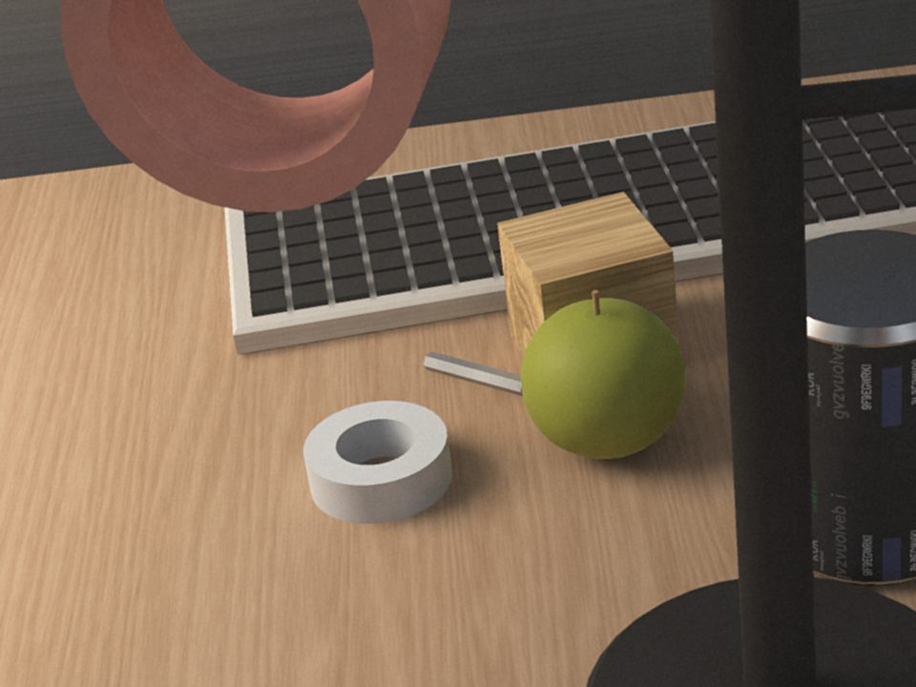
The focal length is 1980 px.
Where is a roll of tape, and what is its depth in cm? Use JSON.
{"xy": [381, 482], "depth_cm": 76.9}
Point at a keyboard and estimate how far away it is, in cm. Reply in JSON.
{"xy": [454, 212], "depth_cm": 95.2}
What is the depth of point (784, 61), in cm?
51.9
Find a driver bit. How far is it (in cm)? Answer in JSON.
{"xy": [473, 372], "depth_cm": 85.0}
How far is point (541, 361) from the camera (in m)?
0.772
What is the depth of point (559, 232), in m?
0.839
